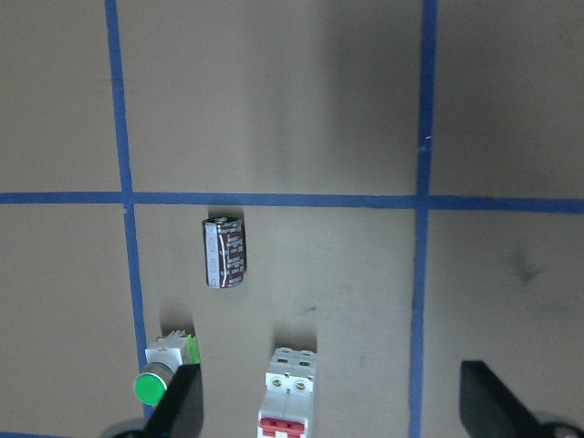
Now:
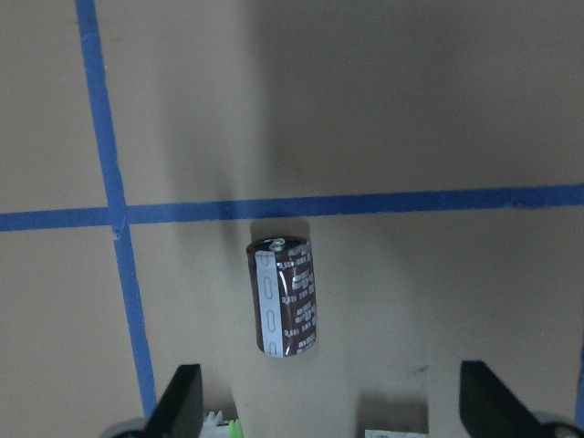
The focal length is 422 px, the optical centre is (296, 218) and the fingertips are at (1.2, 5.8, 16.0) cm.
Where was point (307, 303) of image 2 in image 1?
[237, 256]
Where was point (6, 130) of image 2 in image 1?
[62, 140]
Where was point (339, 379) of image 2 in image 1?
[260, 310]
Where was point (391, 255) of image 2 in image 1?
[293, 232]
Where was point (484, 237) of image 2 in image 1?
[350, 225]
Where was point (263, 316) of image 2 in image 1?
[208, 262]
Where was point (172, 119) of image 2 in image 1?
[164, 141]
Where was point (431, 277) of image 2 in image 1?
[318, 248]
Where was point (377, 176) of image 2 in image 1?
[285, 183]
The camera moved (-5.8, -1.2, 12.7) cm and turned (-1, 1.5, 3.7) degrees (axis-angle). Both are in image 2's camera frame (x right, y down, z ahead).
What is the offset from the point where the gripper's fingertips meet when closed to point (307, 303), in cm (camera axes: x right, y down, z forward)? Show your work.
In image 1: (237, 256)
Lens distortion: small
With the camera's turn undone = (237, 256) rotated by (1, -1.5, -3.7) degrees = (228, 253)
Parallax in x = 228 - 307 = -79 px
Pixels from centre = 228 - 296 = -68 px
Depth = (focal length × move right - pixels from centre × move ahead) / parallax = (422 × (-5.8) - (-68) × 12.7) / (-79) = (-2447.6 - (-863.6)) / (-79) = -1584 / (-79) = 20.1 cm
Right of the camera = (x - centre x) × depth / focal length = (307 - 296) × 20.1 / 422 = 0.5 cm
Down from the camera = (y - centre y) × depth / focal length = (303 - 218) × 20.1 / 422 = 4.0 cm
From the fingertips = (right, down, depth) - fingertips = (0.5, 4.0, 20.1) - (1.2, 5.8, 16.0) = (-0.7, -1.8, 4.1) cm
Would the fingertips close on that exact spot? no
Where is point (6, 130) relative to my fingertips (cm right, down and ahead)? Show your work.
In image 1: (62, 140)
Lens distortion: small
With the camera's turn undone = (62, 140) rotated by (1, -1.5, -3.7) degrees = (42, 147)
Parallax in x = 42 - 6 = 36 px
Pixels from centre = 42 - 296 = -254 px
Depth = (focal length × move right - pixels from centre × move ahead) / parallax = (422 × (-5.8) - (-254) × 12.7) / 36 = (-2447.6 - (-3225.8)) / 36 = 778.2 / 36 = 21.6 cm
Right of the camera = (x - centre x) × depth / focal length = (6 - 296) × 21.6 / 422 = -14.8 cm
Down from the camera = (y - centre y) × depth / focal length = (130 - 218) × 21.6 / 422 = -4.5 cm
From the fingertips = (right, down, depth) - fingertips = (-14.8, -4.5, 21.6) - (1.2, 5.8, 16.0) = (-16.0, -10.3, 5.6) cm
Would the fingertips close on that exact spot? no
